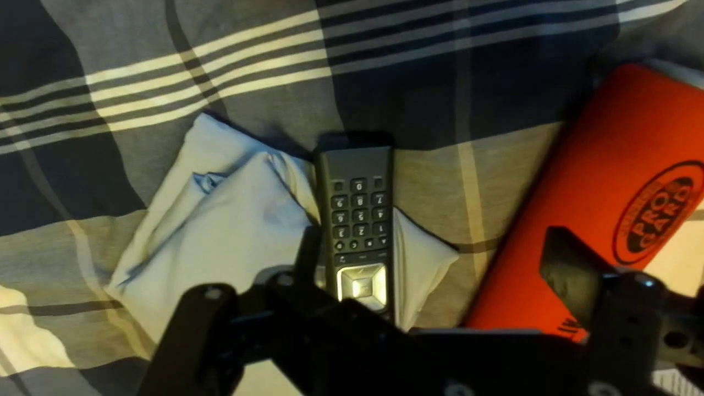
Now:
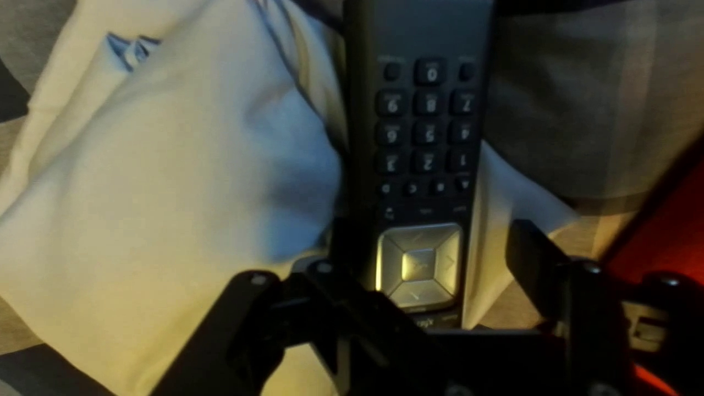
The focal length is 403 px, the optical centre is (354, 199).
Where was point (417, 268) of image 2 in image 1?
[362, 289]
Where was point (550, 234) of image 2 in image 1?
[446, 266]
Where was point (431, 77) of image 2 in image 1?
[358, 188]
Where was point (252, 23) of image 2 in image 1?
[267, 171]
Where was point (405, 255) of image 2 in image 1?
[354, 282]
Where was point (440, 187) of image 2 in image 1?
[369, 243]
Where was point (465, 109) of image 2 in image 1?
[379, 202]
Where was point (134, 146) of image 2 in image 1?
[211, 232]
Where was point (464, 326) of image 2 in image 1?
[399, 325]
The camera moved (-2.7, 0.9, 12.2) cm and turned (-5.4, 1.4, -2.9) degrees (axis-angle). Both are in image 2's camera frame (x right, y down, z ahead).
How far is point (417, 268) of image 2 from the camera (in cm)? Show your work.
Same point in image 1: (362, 289)
Lens distortion: small
Without the rotation = (362, 289) rotated by (5.4, -1.4, 2.9) degrees = (349, 250)
Parallax in x = 349 - 417 = -68 px
Pixels from centre = 349 - 354 = -5 px
Depth = (focal length * move right - pixels from centre * move ahead) / parallax = (403 * (-2.7) - (-5) * 12.2) / (-68) = (-1088.1 - (-61)) / (-68) = -1027.1 / (-68) = 15.1 cm
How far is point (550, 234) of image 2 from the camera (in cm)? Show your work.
Same point in image 1: (446, 266)
Lens distortion: small
Without the rotation = (446, 266) rotated by (5.4, -1.4, 2.9) degrees = (432, 231)
Parallax in x = 432 - 550 = -118 px
Pixels from centre = 432 - 354 = 78 px
Depth = (focal length * move right - pixels from centre * move ahead) / parallax = (403 * (-2.7) - 78 * 12.2) / (-118) = (-1088.1 - 951.6) / (-118) = -2039.7 / (-118) = 17.3 cm
